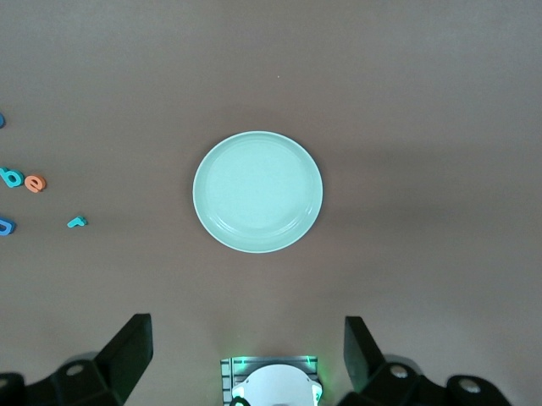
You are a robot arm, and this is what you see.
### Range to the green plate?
20.5 inches

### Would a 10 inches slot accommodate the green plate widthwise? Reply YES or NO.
YES

